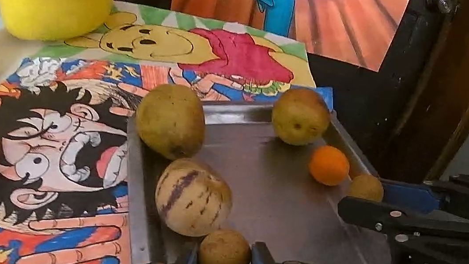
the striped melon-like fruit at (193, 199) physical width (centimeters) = 4.6
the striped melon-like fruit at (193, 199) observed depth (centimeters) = 18.4
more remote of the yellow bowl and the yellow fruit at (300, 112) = yellow bowl
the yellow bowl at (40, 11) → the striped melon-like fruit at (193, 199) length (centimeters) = 33.8
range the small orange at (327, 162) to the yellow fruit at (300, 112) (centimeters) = 4.8
